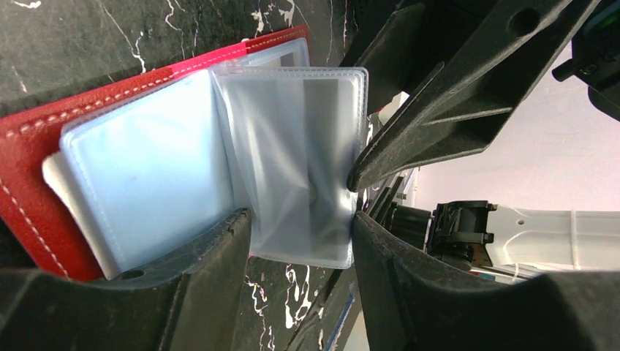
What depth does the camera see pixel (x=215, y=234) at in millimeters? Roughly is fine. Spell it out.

one hundred ten millimetres

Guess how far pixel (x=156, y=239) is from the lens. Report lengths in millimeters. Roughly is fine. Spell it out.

one hundred seven millimetres

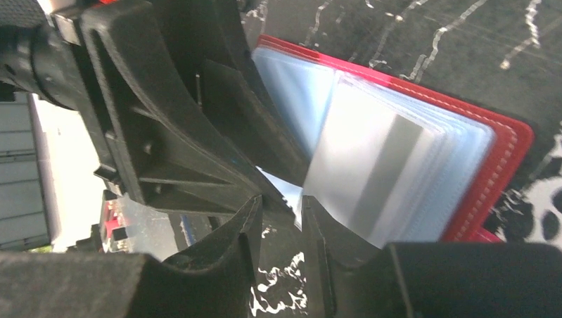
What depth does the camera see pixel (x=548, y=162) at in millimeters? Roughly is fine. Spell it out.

ninety-seven millimetres

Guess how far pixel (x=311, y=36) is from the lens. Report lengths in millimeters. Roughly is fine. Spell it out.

one hundred seventy-three millimetres

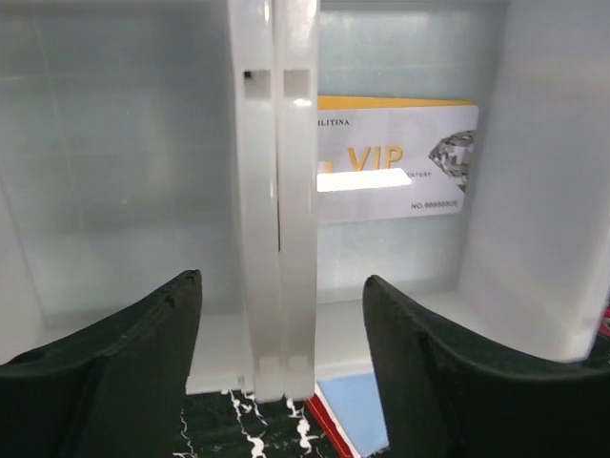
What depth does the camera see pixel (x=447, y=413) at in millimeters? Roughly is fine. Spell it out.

seventy-four millimetres

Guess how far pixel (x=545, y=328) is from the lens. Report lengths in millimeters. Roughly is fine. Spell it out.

one hundred seventy-five millimetres

